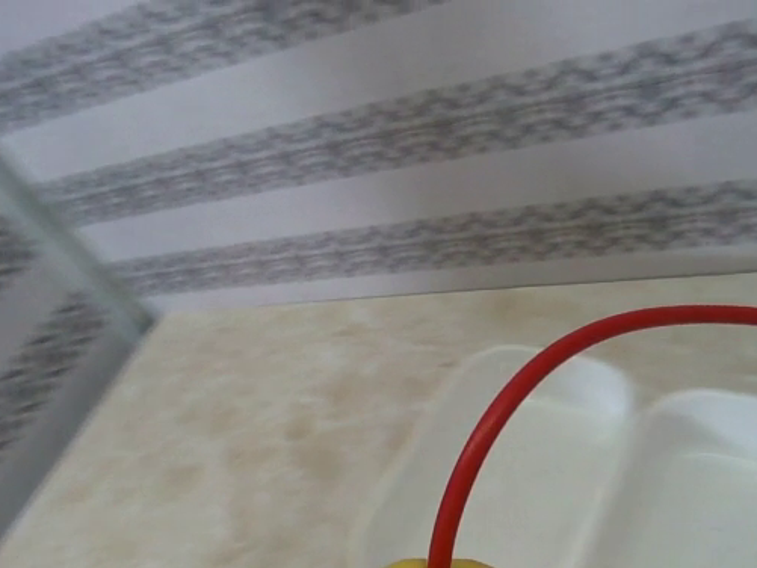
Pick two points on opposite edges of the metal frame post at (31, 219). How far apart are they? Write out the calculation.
Real size: about 4.8 cm
Opposite edges: (19, 231), (47, 206)
Size in the image = sqrt((47 - 19)^2 + (231 - 206)^2) = 38 px
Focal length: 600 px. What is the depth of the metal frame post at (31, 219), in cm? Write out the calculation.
Distance from the camera = focal length * real size / size in the image = 600 * 4.8 / 38 = 75.8 cm
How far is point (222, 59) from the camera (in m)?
0.55
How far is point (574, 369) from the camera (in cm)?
50.3
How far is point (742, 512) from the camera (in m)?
0.43
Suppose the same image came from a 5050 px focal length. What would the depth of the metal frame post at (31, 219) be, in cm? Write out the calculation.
Distance from the camera = focal length * real size / size in the image = 5050 * 4.8 / 38 = 637.9 cm
